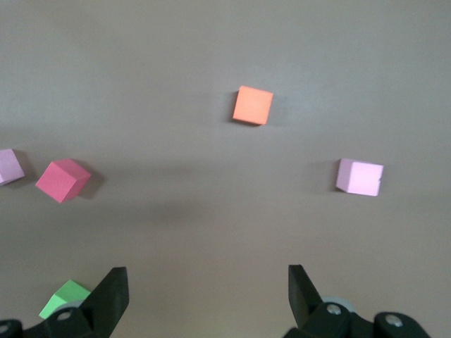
How far sideways must you move the gripper to be aligned with the orange block at 252,105?
=> right 6.1 cm
Quick check: fingertips to the orange block at 252,105, along the approach axis, how far?
=> 36.2 cm
State the up/down offset of the orange block at 252,105 from the gripper's pointing line in the gripper frame.
=> up 13.8 cm
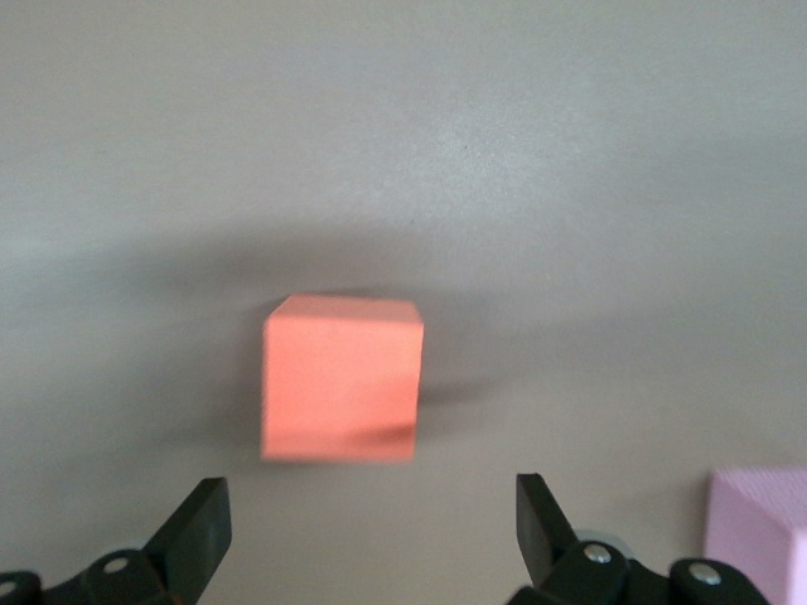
How far sideways must you move the gripper to be aligned with the orange block at 341,353?
=> left 1.5 cm
Quick check: fingertips to the purple block at 758,504, along the approach axis, how far?
=> 8.1 cm
State the up/down offset of the purple block at 758,504 from the gripper's pointing line in the gripper frame.
=> down 5.5 cm
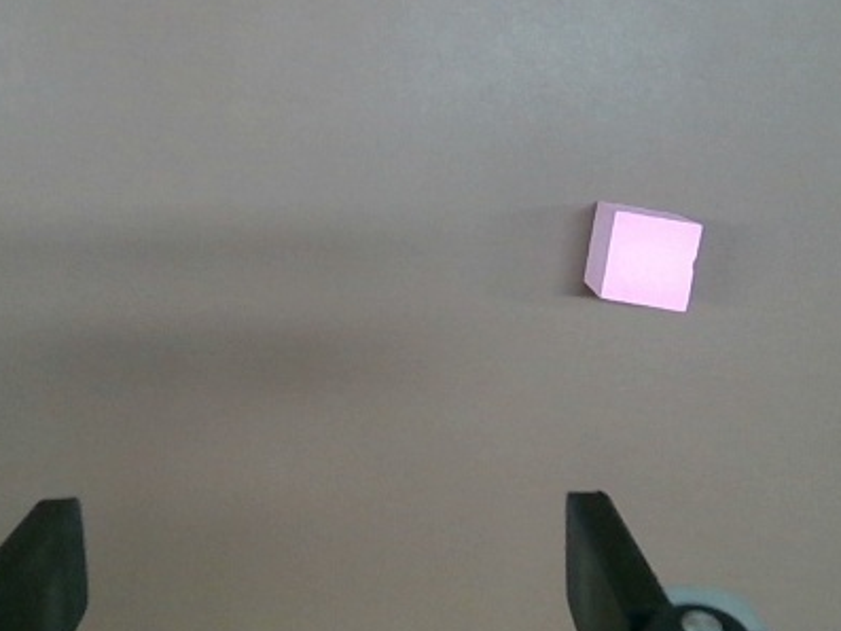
How far sideways must you move the gripper to be aligned with the light purple block at 642,250?
=> right 19.5 cm
Quick check: fingertips to the light purple block at 642,250, along the approach axis, how far?
=> 40.2 cm
